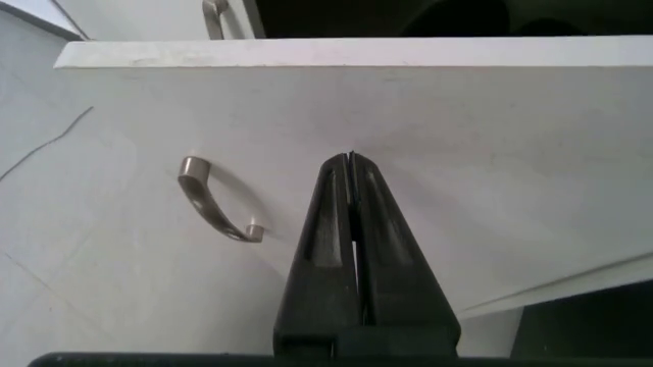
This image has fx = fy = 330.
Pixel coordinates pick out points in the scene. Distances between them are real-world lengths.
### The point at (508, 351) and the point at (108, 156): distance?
1347 mm

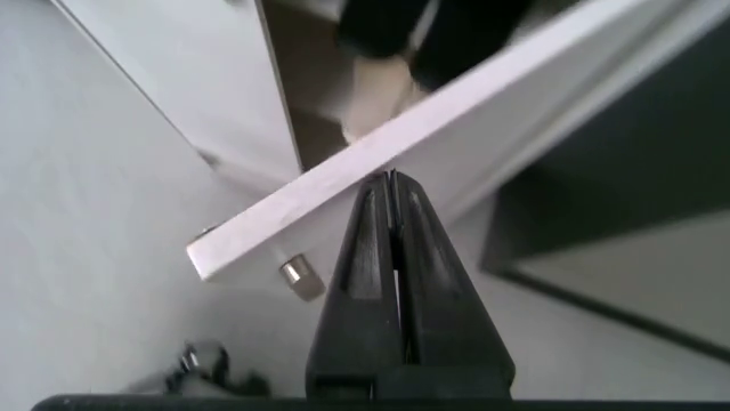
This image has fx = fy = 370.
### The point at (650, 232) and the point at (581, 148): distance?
250 mm

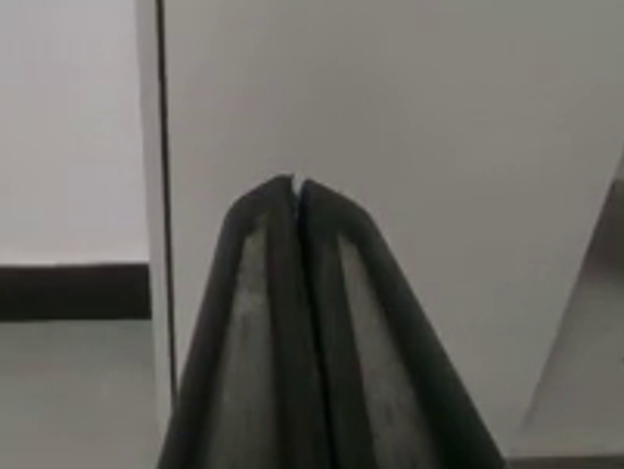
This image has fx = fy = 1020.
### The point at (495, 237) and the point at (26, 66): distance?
430 mm

